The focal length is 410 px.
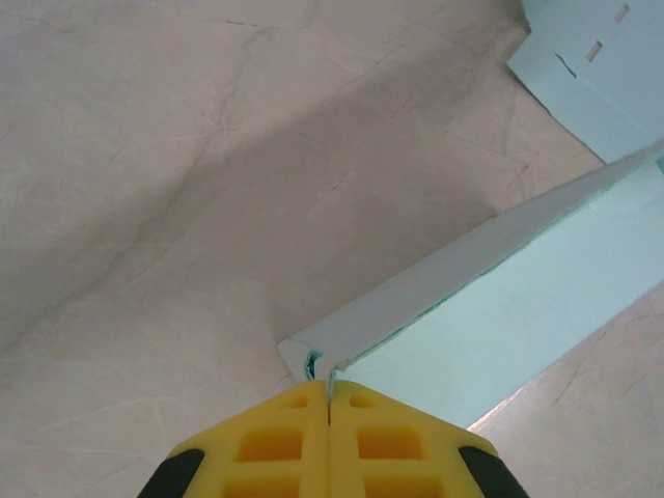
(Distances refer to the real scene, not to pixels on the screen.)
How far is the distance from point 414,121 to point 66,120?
19.5cm

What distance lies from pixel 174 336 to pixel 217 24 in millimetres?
180

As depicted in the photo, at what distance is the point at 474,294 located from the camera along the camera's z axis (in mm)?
124

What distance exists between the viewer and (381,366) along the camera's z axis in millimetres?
114

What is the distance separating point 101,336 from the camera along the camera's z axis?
19.8cm

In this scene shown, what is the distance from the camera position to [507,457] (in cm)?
22.4

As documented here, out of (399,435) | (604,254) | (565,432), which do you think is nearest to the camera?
(399,435)

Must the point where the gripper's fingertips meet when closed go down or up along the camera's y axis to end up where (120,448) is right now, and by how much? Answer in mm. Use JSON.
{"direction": "down", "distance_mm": 59}

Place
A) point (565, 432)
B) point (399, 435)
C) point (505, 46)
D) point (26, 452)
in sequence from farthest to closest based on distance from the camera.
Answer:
1. point (505, 46)
2. point (565, 432)
3. point (26, 452)
4. point (399, 435)

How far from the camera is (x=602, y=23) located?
292 mm

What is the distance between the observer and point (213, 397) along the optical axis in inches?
7.97

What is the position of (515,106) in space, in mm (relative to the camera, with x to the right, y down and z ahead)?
(125, -95, 267)

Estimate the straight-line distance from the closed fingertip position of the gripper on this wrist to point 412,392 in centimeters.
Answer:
3.4

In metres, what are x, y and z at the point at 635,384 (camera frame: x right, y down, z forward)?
(0.189, 0.082, 0.247)

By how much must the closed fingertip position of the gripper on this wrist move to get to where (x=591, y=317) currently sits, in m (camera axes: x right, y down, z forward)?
(0.087, -0.013, 0.041)

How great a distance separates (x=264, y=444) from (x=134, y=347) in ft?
0.50

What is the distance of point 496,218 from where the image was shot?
0.23 metres

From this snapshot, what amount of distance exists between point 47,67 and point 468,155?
9.61 inches

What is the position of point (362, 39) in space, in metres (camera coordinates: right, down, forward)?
(0.023, -0.132, 0.254)

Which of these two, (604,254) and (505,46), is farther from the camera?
(505,46)

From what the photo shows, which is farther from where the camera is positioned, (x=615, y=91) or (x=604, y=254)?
(x=615, y=91)

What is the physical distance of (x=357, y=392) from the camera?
8.3 centimetres

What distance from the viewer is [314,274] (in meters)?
0.22

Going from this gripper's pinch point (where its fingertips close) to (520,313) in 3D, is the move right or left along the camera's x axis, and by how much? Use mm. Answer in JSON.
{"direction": "right", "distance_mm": 60}

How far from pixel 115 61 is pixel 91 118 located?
3.6 cm

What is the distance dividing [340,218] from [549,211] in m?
0.11

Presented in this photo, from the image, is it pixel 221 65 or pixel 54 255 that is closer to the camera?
pixel 54 255
